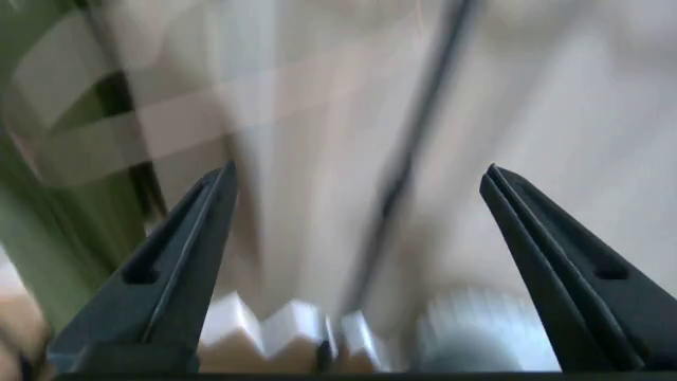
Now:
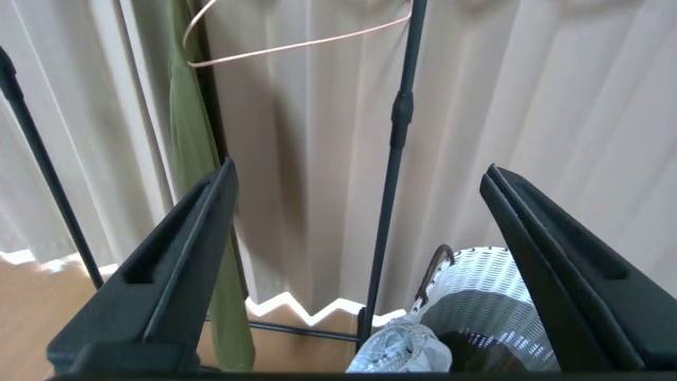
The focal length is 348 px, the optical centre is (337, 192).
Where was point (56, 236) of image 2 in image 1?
out of view
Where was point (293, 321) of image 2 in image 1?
[247, 341]
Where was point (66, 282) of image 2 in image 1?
out of view
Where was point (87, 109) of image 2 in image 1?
out of view
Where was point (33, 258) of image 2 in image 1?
out of view
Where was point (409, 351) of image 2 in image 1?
out of view
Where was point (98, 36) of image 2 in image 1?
out of view
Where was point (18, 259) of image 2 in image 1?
out of view
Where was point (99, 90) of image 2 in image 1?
out of view
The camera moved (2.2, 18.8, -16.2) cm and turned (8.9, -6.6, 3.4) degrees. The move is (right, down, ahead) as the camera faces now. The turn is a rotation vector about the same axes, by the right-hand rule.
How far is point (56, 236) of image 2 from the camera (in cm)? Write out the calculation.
Same point in image 1: out of view, so can't triangulate
Estimated depth: about 106.3 cm
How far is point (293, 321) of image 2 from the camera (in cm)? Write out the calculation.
Same point in image 1: (247, 341)
Lens distortion: small
With the camera's turn undone = (247, 341) rotated by (-8.9, 6.6, -3.4) degrees = (294, 410)
Parallax in y = 410 - 321 = 89 px
Pixels from centre = 410 - 192 = 218 px
Depth = (focal length * move down - pixels from centre * move ahead) / parallax = (348 * 18.8 - 218 * (-16.2)) / 89 = (6542.4 - (-3531.6)) / 89 = 10074 / 89 = 113.2 cm
